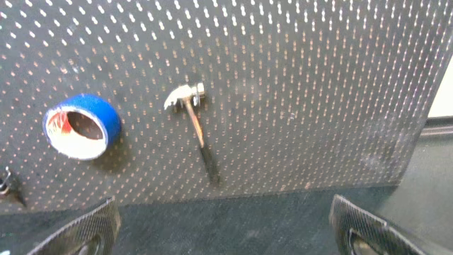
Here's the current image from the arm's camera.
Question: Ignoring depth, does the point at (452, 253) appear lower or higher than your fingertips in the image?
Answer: Lower

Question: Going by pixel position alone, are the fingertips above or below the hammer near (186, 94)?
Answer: Below

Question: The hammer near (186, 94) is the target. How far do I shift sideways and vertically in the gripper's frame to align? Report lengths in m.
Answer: Left by 0.065 meters / down by 0.048 meters

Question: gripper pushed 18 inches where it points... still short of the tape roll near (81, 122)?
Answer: Nope

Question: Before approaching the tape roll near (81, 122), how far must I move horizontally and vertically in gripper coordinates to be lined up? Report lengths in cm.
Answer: Left by 23.8 centimeters / down by 9.2 centimeters

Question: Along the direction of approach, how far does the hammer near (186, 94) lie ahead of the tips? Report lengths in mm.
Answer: Approximately 265 millimeters

